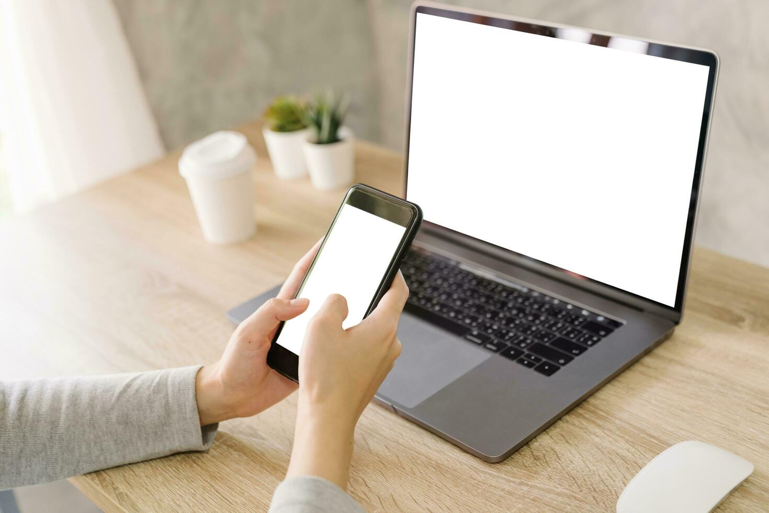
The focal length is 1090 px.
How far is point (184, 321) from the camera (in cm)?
93.2
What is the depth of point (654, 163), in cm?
80.5
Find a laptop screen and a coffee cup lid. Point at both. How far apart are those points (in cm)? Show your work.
Laptop screen: at (557, 148), depth ~ 86.1 cm
Coffee cup lid: at (217, 156), depth ~ 105.3 cm
Offset in the image plane ~ 29.9 cm
Depth offset = 105.3 - 86.1 = 19.2 cm
Total distance = sqrt(offset in the image plane**2 + depth offset**2) = sqrt(29.9**2 + 19.2**2) = 35.5 cm
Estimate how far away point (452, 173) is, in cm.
94.4
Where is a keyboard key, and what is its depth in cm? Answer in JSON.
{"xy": [437, 319], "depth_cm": 87.9}
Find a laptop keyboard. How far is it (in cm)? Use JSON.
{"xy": [500, 313], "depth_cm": 87.5}
